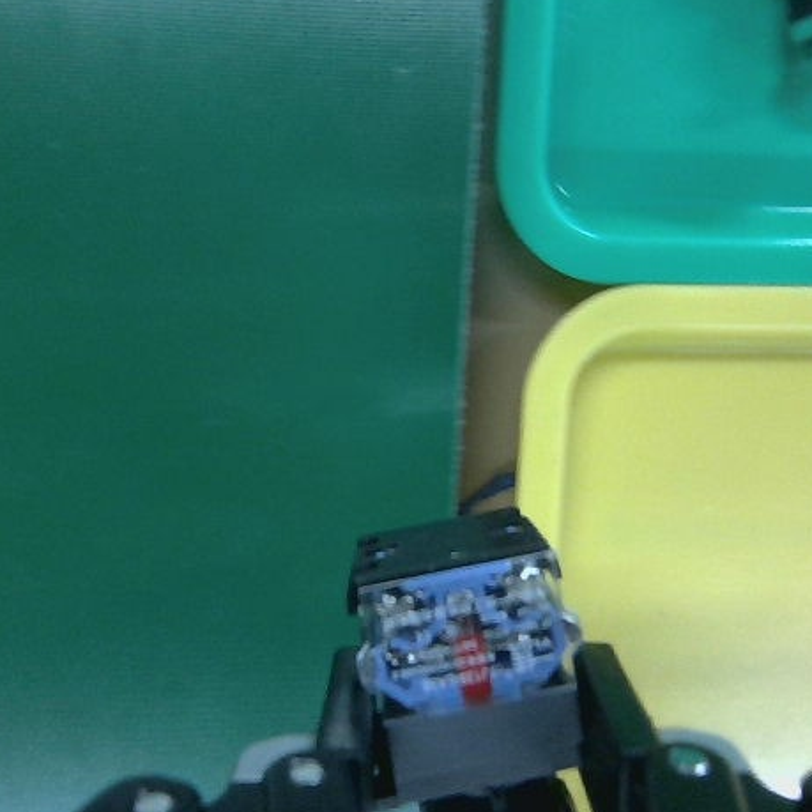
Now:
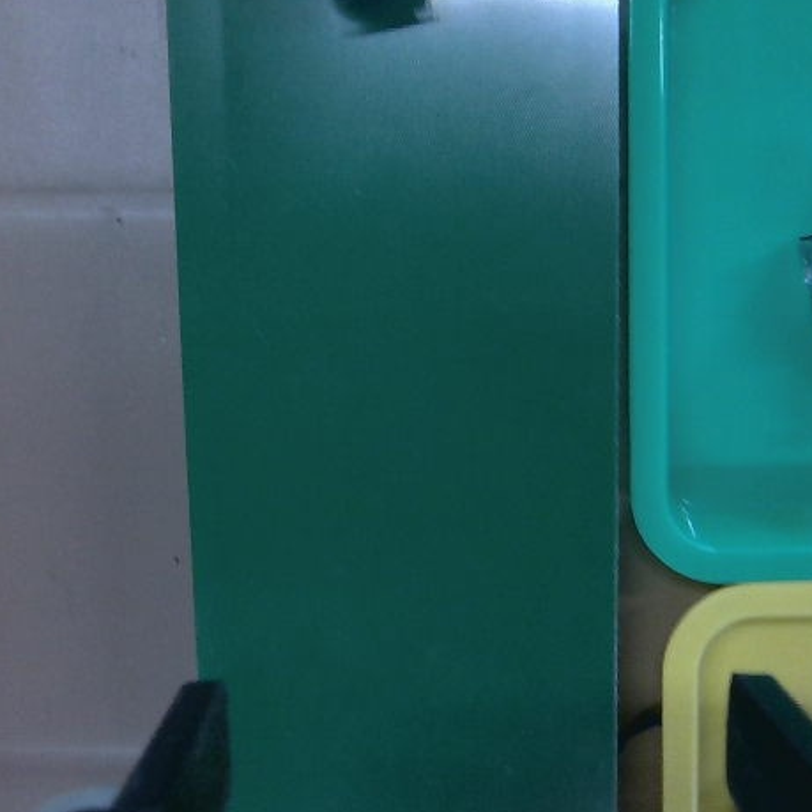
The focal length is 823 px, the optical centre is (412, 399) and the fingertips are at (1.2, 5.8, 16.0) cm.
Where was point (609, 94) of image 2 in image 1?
out of view
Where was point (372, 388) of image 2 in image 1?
out of view
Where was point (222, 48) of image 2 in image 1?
out of view
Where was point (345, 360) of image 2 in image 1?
out of view
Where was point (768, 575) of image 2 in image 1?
[666, 276]
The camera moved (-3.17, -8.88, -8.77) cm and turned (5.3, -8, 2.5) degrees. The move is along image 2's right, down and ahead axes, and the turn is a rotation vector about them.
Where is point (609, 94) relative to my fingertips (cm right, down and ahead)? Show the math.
Match in image 1: out of view, so can't triangulate
Estimated depth ≈ 26.7 cm
Right of the camera = (x - centre x) × depth / focal length = (609 - 412) × 26.7 / 823 = 6.4 cm
Down from the camera = (y - centre y) × depth / focal length = (94 - 399) × 26.7 / 823 = -9.9 cm
From the fingertips = (right, down, depth) - fingertips = (6.4, -9.9, 26.7) - (1.2, 5.8, 16.0) = (5.2, -15.7, 10.7) cm
Is that point where the fingertips would close? no
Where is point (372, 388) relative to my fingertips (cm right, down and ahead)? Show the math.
Match in image 1: out of view, so can't triangulate
Estimated depth ≈ 27.9 cm
Right of the camera = (x - centre x) × depth / focal length = (372 - 412) × 27.9 / 823 = -1.4 cm
Down from the camera = (y - centre y) × depth / focal length = (388 - 399) × 27.9 / 823 = -0.4 cm
From the fingertips = (right, down, depth) - fingertips = (-1.4, -0.4, 27.9) - (1.2, 5.8, 16.0) = (-2.6, -6.2, 11.9) cm
Is that point where the fingertips would close? no
